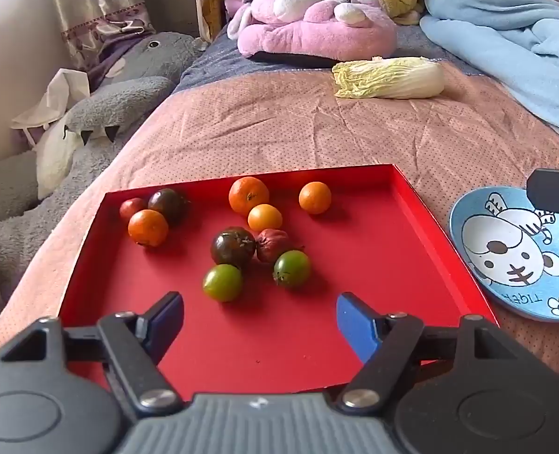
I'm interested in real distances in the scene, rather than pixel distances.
1. How far is the spot at pixel (377,373) to the spot at pixel (435,350)?
They're about 3.1 cm apart.
2. what is distance between the spot at pixel (125,274) and the spot at pixel (12,118)
Roughly 120.5 cm.
3. How far would I have to move to get from the spot at pixel (307,291) to the spot at pixel (505,67) in a straight line?
The distance is about 65.7 cm.
4. Estimate depth: the spot at pixel (125,274).
It's about 30.4 cm away.
5. If I'm looking through this camera, how far away is the spot at pixel (12,118)?
Estimated at 99.4 cm.
6. How far does the camera sit from the spot at pixel (307,291)?
29.2 cm from the camera.
